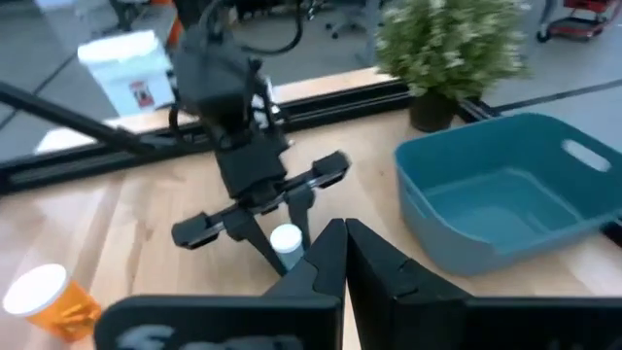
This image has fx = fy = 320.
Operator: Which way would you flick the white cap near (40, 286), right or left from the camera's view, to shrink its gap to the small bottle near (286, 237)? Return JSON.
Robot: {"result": "right"}
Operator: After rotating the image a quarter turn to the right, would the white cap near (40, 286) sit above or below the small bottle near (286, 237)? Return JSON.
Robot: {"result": "above"}
